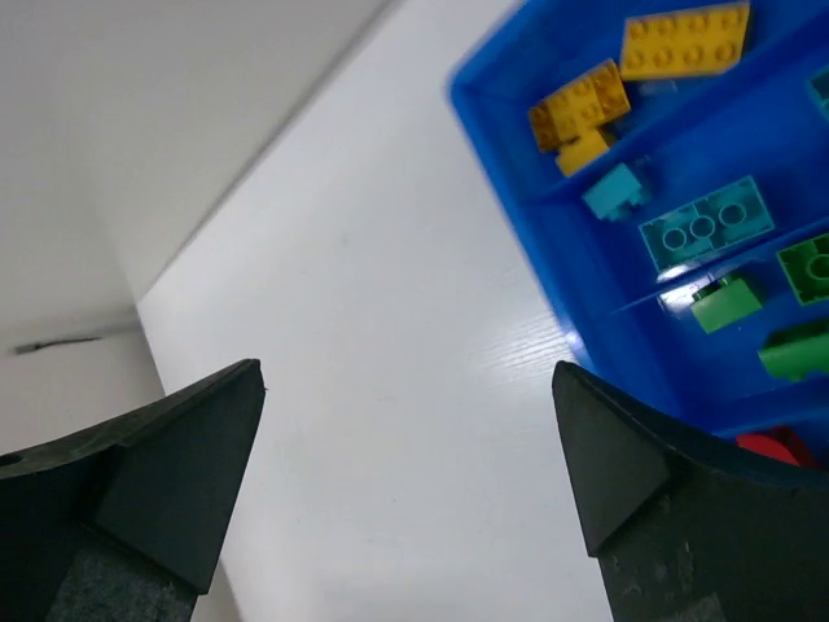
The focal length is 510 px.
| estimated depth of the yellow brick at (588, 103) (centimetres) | 32 |
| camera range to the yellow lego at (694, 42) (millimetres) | 283 |
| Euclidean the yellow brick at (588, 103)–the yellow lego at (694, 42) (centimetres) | 6 |
